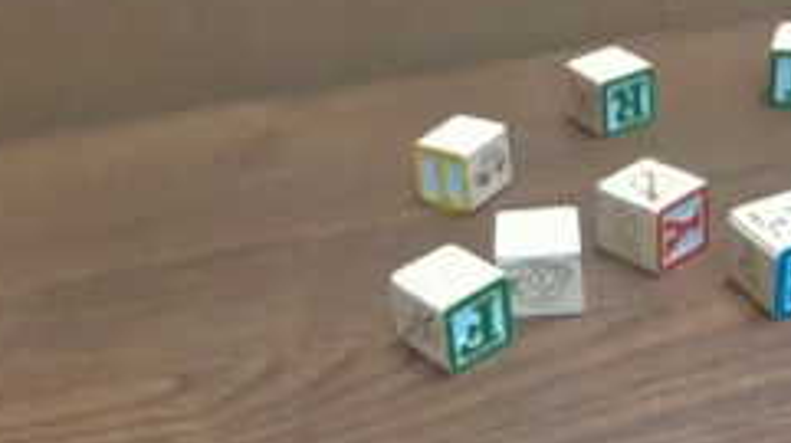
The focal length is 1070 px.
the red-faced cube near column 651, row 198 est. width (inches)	1.6
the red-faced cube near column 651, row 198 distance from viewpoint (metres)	0.400
